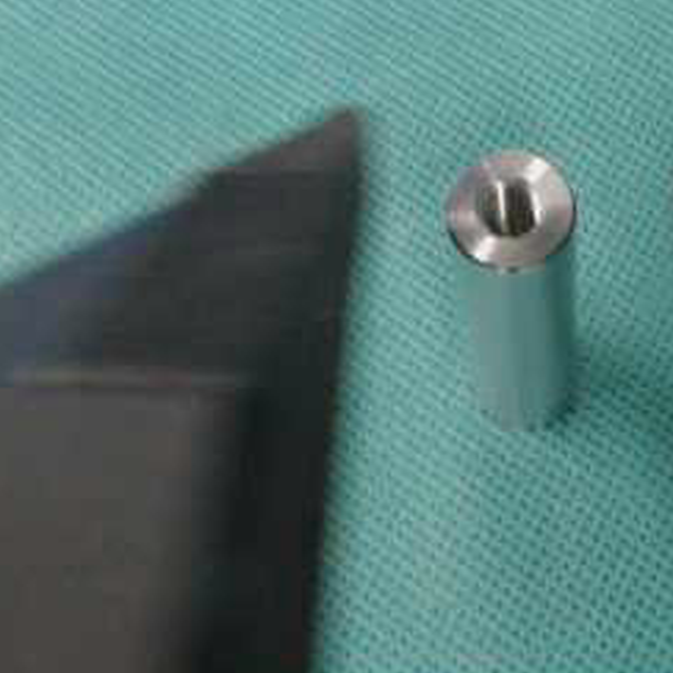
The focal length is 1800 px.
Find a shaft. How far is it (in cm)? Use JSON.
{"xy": [513, 286], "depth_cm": 16.3}
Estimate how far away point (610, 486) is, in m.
0.196
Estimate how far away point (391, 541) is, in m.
0.194
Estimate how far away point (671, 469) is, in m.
0.197
